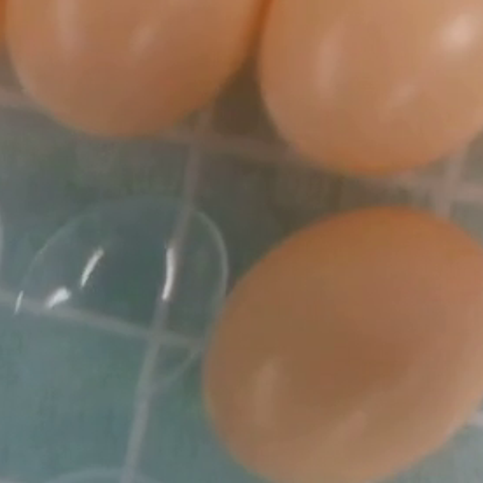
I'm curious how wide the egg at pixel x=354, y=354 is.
2.2 inches.
